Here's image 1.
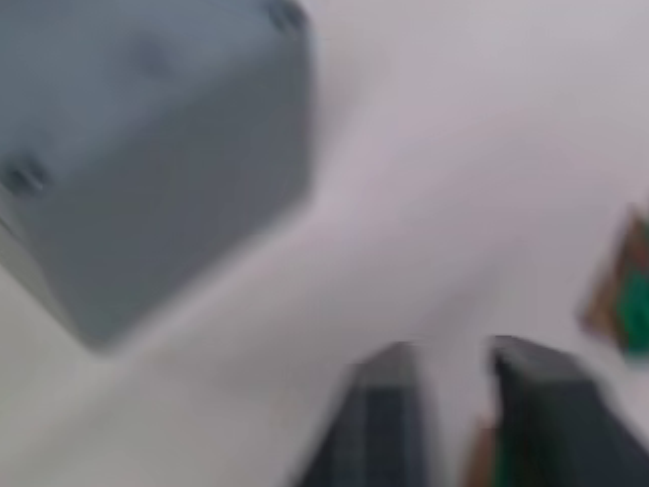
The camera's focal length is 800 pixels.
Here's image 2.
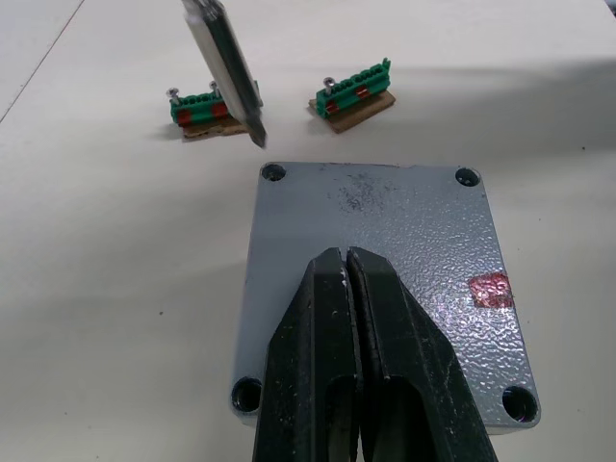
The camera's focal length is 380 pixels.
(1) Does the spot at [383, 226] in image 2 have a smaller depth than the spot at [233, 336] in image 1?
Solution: yes
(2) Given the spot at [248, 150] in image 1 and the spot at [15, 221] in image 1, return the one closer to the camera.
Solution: the spot at [15, 221] in image 1
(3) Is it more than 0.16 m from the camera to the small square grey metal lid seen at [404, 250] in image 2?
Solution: no
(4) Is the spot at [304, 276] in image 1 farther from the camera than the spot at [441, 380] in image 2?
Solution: yes
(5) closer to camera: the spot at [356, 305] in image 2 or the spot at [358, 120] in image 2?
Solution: the spot at [356, 305] in image 2
